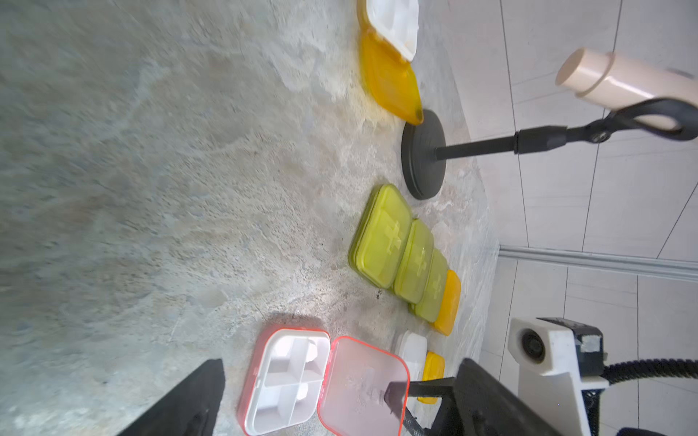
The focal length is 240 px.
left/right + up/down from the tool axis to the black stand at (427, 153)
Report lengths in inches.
right: 4.5 inches, then up: 1.1 inches
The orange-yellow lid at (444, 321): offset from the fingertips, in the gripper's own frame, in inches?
right: 6.7 inches, then down: 8.3 inches, then forward: 8.7 inches
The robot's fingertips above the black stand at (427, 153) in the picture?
no
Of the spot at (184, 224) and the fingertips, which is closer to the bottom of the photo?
the fingertips
